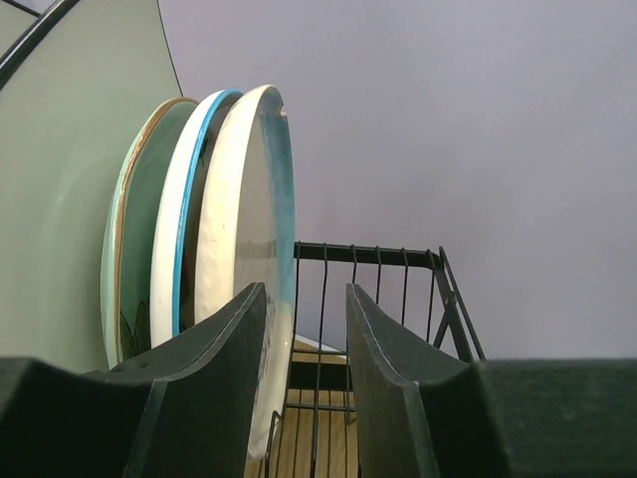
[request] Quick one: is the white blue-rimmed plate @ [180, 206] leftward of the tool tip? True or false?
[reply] True.
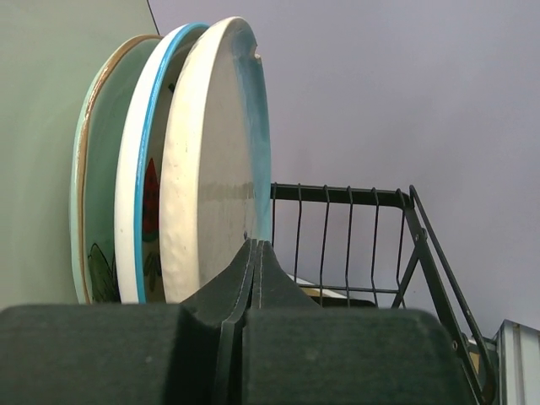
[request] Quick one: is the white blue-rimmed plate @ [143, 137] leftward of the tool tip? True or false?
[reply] True.
